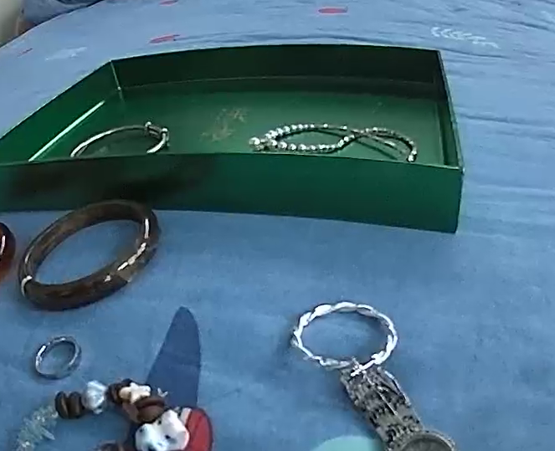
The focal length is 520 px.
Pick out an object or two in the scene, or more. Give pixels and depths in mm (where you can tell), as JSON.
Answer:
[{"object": "twisted ring", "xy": [342, 335]}, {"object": "chain", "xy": [334, 140]}, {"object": "tray", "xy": [213, 188], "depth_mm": 259}, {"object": "bangle bracelet", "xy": [122, 140]}]

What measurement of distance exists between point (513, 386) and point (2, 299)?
0.774 feet

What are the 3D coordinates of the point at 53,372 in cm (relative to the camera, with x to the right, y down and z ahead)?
(-8.8, 5.6, 18.3)

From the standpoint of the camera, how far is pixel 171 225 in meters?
0.26

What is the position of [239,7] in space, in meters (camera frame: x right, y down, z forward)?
(-0.047, -0.380, 0.831)

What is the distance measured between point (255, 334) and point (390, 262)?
0.07 meters

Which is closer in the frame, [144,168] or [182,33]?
[144,168]

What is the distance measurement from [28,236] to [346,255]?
18.2 centimetres

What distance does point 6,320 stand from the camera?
218 millimetres

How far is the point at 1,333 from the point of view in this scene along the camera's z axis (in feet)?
0.69

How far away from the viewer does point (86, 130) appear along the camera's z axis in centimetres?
40.3

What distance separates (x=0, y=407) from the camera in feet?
0.57

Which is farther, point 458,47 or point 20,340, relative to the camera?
point 458,47

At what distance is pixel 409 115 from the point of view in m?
0.36

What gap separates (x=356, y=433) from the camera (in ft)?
0.51

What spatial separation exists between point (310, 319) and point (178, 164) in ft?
0.35

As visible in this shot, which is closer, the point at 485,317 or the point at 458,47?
the point at 485,317

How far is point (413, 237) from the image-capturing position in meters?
0.24
